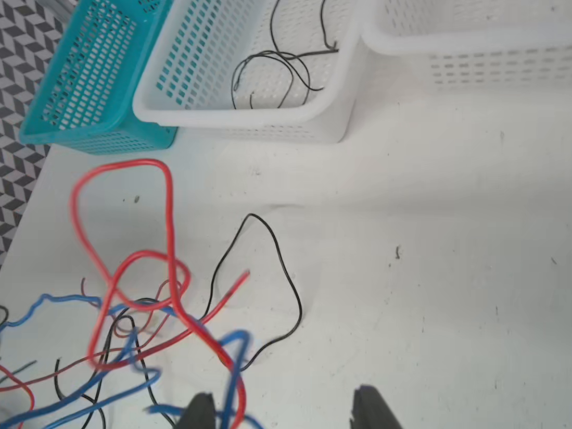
Q: Which of the two, point <234, 290> or point <441, 394>, is further from the camera? Reply in plain English.
A: Point <234, 290> is farther.
Q: What's the range from the camera to point <310, 190>, in centimetres? A rough figure will do. Reply in plain English.
A: Around 38 centimeters.
Q: Please compute the straight-line distance between point <526, 270> and point <52, 357>. (in centimetres) A rough figure will do. Reply in plain English.
A: Roughly 58 centimeters in a straight line.
Q: Please tell me the depth of point <470, 319> as seen from the camera. (in centimetres) A rough figure will do. Reply in plain English.
A: Somewhere near 27 centimeters.
Q: Does point <526, 270> lie farther from the camera than point <52, 357>? (Y/N)
A: N
Q: I'd like the distance from the camera to point <25, 350>. (in centimetres) A rough figure will do. Reply in plain English.
A: It's 51 centimeters away.
Q: Checking: how far is point <25, 350> from point <441, 394>, in centimetres? A rough figure will do. Reply in plain English.
A: Somewhere around 58 centimeters.
